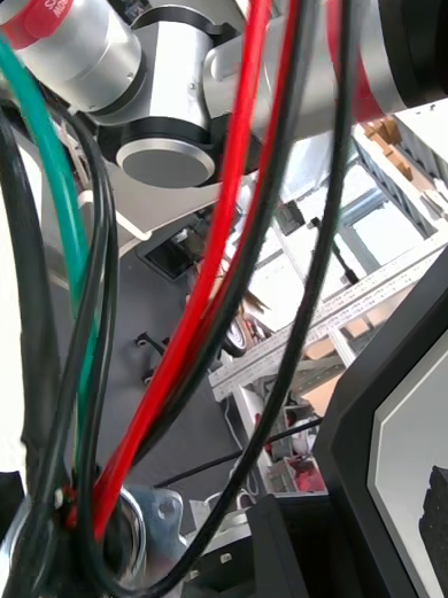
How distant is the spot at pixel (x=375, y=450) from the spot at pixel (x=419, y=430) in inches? 0.8
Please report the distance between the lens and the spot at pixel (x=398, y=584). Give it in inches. 5.8
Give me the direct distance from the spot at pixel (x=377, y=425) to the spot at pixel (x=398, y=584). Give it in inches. 2.0
